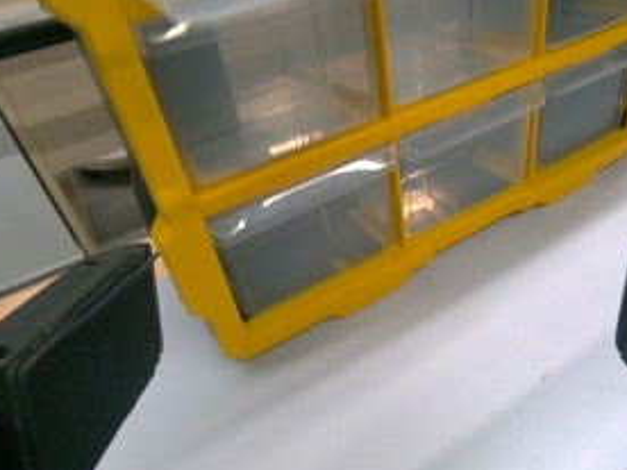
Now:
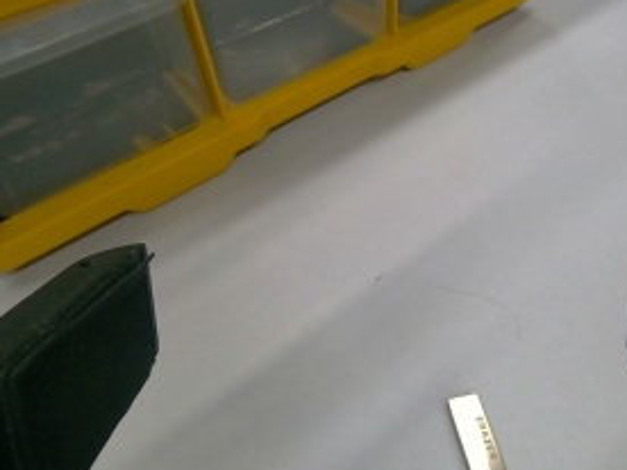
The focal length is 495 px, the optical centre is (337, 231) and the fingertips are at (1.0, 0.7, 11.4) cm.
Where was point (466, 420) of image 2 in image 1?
out of view
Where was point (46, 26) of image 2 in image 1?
[314, 187]
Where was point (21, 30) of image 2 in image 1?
[299, 191]
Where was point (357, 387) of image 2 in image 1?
[540, 465]
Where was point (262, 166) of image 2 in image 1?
[431, 283]
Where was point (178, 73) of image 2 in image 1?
[365, 213]
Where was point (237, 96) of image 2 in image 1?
[412, 229]
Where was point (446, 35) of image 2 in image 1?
[572, 177]
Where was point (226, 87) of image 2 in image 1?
[405, 222]
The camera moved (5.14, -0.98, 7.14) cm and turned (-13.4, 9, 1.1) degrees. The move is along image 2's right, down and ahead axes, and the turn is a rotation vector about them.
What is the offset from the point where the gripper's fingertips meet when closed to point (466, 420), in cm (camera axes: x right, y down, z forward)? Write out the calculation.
Same point in image 1: out of view, so can't triangulate
Depth ≈ 18.2 cm
Right of the camera = (x - centre x) * depth / focal length = (466 - 337) * 18.2 / 495 = 4.7 cm
Down from the camera = (y - centre y) * depth / focal length = (420 - 231) * 18.2 / 495 = 6.9 cm
From the fingertips = (right, down, depth) - fingertips = (4.7, 6.9, 18.2) - (1.0, 0.7, 11.4) = (3.7, 6.2, 6.8) cm
Is that point where the fingertips would close? no
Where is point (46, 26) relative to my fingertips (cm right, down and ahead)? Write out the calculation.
Same point in image 1: (314, 187)
Lens distortion: small
Corrected for the turn = (314, 187) rotated by (13.4, -9, -1.1) degrees = (229, 64)
Parallax in x = 229 - 46 = 183 px
Pixels from centre = 229 - 337 = -108 px
Depth = (focal length * move right - pixels from centre * move ahead) / parallax = (495 * 5.14 - (-108) * 7.14) / 183 = (2544.3 - (-771.12)) / 183 = 3315.42 / 183 = 18.1 cm
Right of the camera ≈ -10.8 cm
Down from the camera ≈ -7.6 cm
From the fingertips = (right, down, depth) - fingertips = (-10.8, -7.6, 18.1) - (1.0, 0.7, 11.4) = (-11.8, -8.3, 6.7) cm
Is that point where the fingertips would close? no
